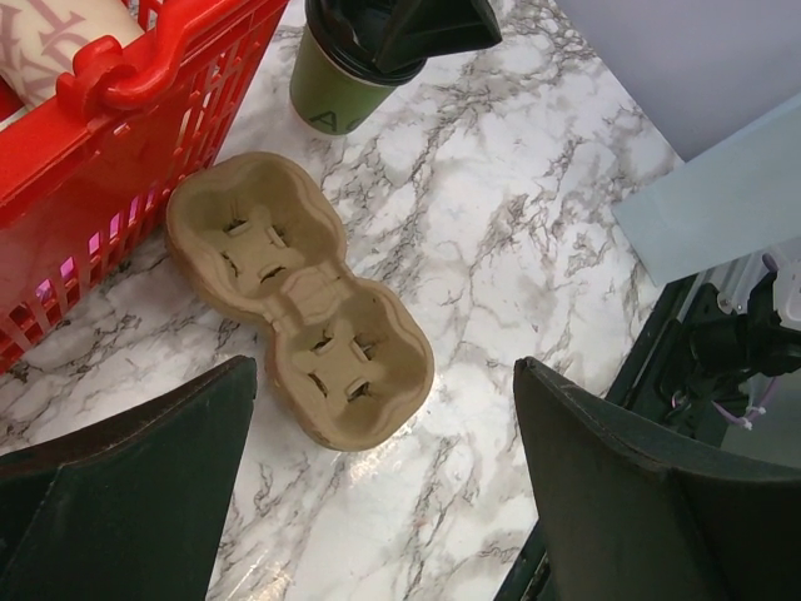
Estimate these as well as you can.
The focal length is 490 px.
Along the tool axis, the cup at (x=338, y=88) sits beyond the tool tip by 26.7 cm.
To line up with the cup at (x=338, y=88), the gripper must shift left.
